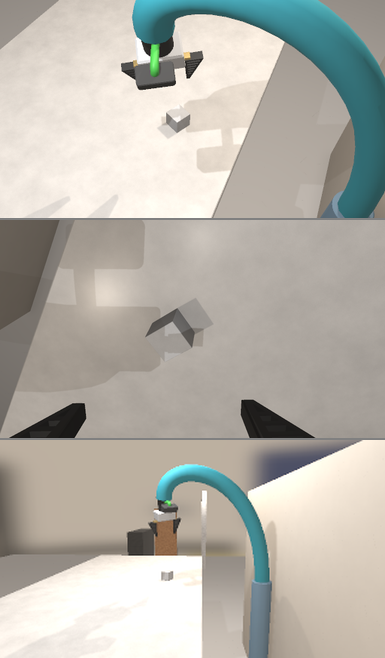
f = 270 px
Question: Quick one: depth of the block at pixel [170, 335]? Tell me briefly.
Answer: Depth: 335mm.

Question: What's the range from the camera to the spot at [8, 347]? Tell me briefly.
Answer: It's 1316mm away.

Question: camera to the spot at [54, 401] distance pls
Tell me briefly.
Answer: Roughly 464mm from the viewpoint.

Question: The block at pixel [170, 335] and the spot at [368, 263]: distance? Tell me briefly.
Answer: Close to 252mm.

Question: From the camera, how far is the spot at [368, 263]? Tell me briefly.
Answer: That's 317mm.

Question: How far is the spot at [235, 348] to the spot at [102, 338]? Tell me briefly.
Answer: 197mm or so.

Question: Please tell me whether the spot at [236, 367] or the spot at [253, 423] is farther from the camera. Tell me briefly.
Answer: It would be the spot at [236, 367].

